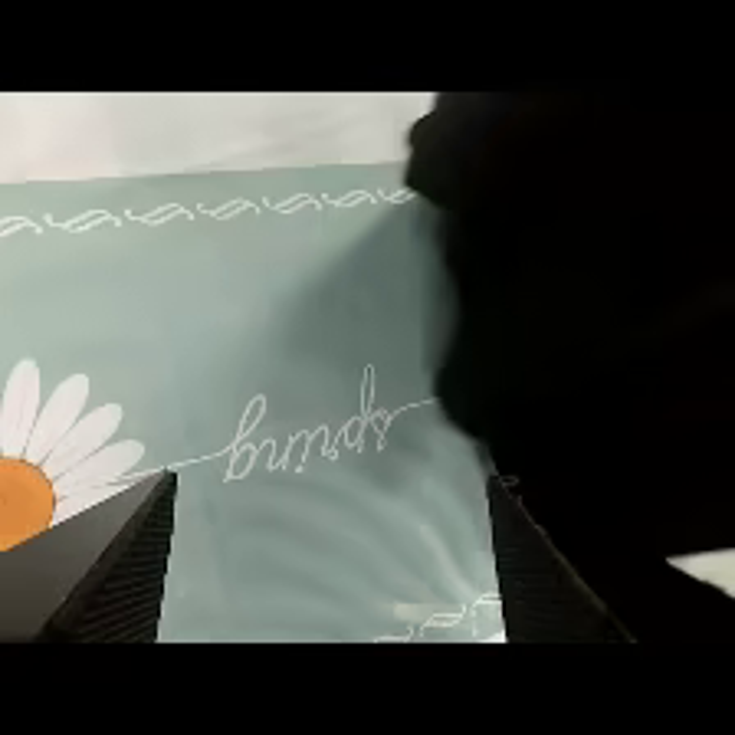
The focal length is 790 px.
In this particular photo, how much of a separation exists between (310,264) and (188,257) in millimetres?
63

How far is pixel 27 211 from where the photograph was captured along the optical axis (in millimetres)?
333

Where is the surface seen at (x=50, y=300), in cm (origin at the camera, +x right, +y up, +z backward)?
(-12.3, 3.4, -33.2)

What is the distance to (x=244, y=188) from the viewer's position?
0.384 m

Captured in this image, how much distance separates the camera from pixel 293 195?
0.397 meters

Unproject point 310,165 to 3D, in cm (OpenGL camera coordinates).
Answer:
(-1.7, 11.0, -40.4)

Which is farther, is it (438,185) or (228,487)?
(438,185)

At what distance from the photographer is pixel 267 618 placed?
36.1 cm

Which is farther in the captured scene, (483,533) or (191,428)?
(483,533)

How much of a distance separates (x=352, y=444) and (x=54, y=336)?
5.90 inches

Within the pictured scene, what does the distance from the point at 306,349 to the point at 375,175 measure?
10.7 centimetres

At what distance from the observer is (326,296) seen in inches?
15.68

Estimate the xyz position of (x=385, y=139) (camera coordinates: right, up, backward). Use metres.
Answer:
(0.023, 0.131, -0.430)

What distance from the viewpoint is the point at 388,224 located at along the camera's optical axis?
0.423 m

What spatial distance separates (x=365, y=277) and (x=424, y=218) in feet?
0.179

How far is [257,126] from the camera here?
392 millimetres

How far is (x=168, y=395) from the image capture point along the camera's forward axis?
35.2 cm

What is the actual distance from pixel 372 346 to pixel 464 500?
0.097 metres

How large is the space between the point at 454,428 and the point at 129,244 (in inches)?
7.59

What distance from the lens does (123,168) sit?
1.166 feet

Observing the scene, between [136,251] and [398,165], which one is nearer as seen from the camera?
[136,251]
